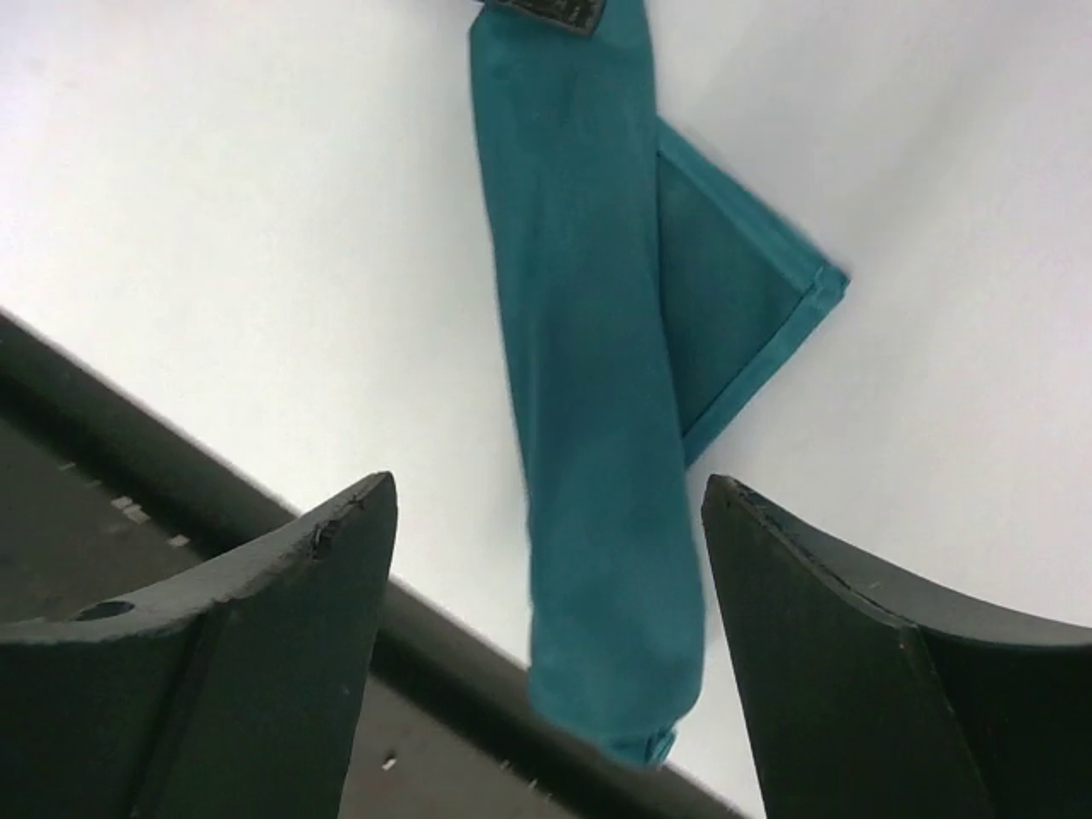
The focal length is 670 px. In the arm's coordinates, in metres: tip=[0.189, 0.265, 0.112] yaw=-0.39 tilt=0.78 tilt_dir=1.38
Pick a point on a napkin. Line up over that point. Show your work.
Napkin: at (589, 444)
Going straight down, the gripper lands at: (590, 440)
Offset right in the picture ≈ -0.001 m
Offset up in the picture ≈ -0.001 m
Picture right, in the arm's axes = (cos(yaw), sin(yaw)) = (cos(-0.39), sin(-0.39)) = (0.925, -0.380)
Picture up, in the arm's axes = (-sin(yaw), cos(yaw)) = (0.380, 0.925)
Move = offset right · picture right + offset up · picture up = -0.001 · (0.925, -0.380) + (-0.001) · (0.380, 0.925) = (-0.001, -0.001) m
Target = tip + move = (0.189, 0.265) + (-0.001, -0.001) = (0.188, 0.264) m
Distance to move = √((-0.001)² + (-0.001)²) = 0.001 m
Already lined up (within 0.02 m)? 0.001 < 0.02, so yes
